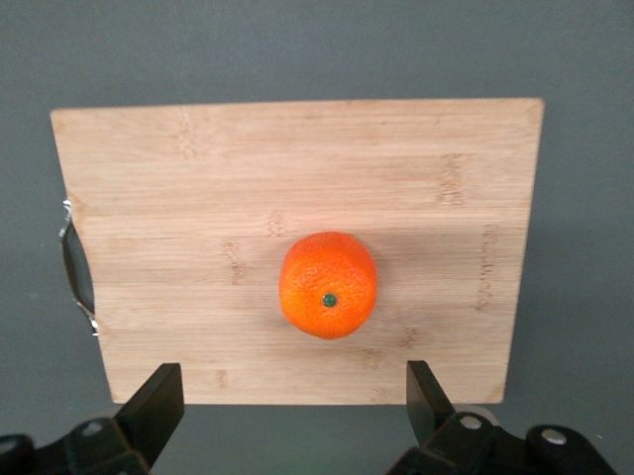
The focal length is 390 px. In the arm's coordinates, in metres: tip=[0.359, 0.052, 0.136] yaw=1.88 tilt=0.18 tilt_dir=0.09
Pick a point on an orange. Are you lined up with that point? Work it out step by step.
Orange: pixel (329, 271)
Going straight down, the gripper lands at: (307, 311)
Error right in the image ≈ 0.013 m
Error up in the image ≈ 0.025 m
Image right, in the arm's axes = (cos(yaw), sin(yaw)) = (cos(1.88), sin(1.88)) = (-0.304, 0.953)
Image up, in the arm's axes = (-sin(yaw), cos(yaw)) = (-0.953, -0.304)
Move = error right · image right + error up · image up = 0.013 · (-0.304, 0.953) + 0.025 · (-0.953, -0.304) = (-0.028, 0.005) m
Goal = tip + move = (0.359, 0.052) + (-0.028, 0.005) = (0.331, 0.057) m
Length of the move = √((-0.028)² + 0.005²) = 0.028 m
Lined up (within 0.02 m)? 0.028 ≥ 0.02, so no
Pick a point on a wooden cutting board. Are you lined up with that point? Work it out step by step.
Wooden cutting board: pixel (192, 198)
Going straight down, the gripper lands at: (307, 311)
Error right in the image ≈ -0.085 m
Error up in the image ≈ 0.064 m
Image right, in the arm's axes = (cos(yaw), sin(yaw)) = (cos(1.88), sin(1.88)) = (-0.304, 0.953)
Image up, in the arm's axes = (-sin(yaw), cos(yaw)) = (-0.953, -0.304)
Move = error right · image right + error up · image up = -0.085 · (-0.304, 0.953) + 0.064 · (-0.953, -0.304) = (-0.035, -0.100) m
Goal = tip + move = (0.359, 0.052) + (-0.035, -0.100) = (0.324, -0.048) m
Length of the move = √((-0.035)² + (-0.100)²) = 0.106 m
Lined up (within 0.02 m)? 0.106 ≥ 0.02, so no
